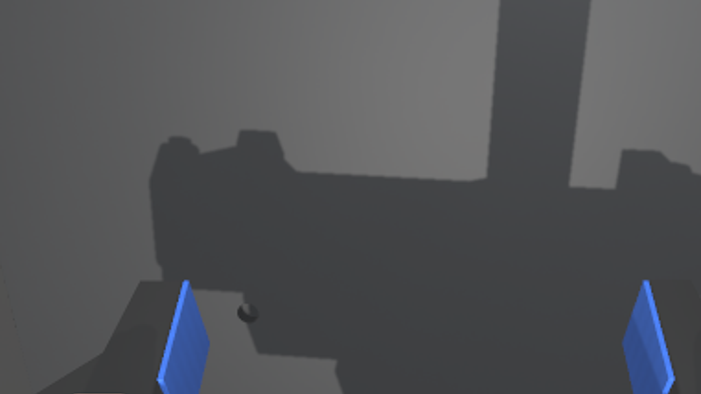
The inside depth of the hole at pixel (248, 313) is 3 millimeters.
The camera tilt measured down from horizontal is 69°.
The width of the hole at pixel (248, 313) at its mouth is 5 millimeters.
